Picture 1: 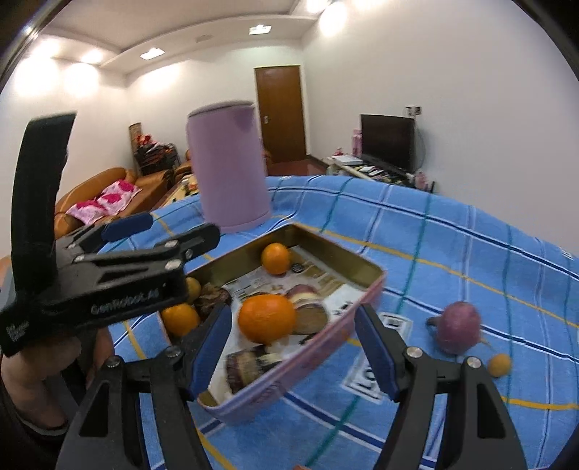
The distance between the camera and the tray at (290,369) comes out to 14.0 cm.
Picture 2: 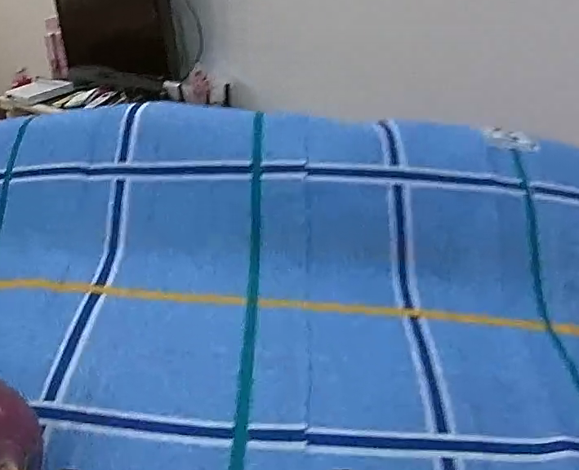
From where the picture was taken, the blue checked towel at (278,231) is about 26.3 cm away.
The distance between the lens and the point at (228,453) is 16.1 cm.
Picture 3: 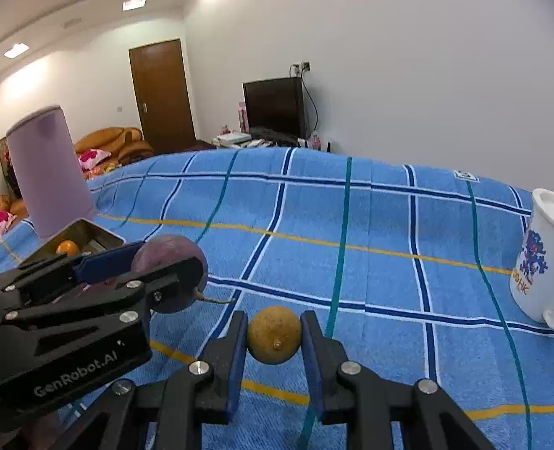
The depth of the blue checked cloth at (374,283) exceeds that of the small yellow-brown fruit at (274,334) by 10.3 cm.
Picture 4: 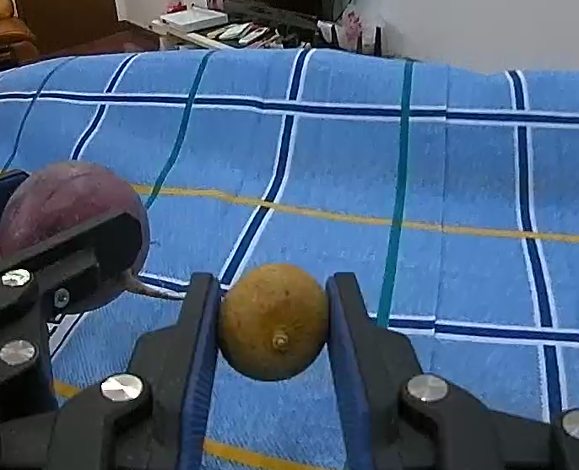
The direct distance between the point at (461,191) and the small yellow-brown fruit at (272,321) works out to 22.3 cm.
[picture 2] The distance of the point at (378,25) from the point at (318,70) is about 24.8 cm.
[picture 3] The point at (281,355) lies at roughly 9.9 cm from the camera.
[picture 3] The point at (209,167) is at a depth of 35.3 cm.
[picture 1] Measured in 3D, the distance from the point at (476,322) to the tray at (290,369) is 16.4 cm.
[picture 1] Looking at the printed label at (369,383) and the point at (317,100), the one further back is the point at (317,100).
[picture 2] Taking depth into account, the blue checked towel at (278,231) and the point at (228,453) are 12.9 cm apart.
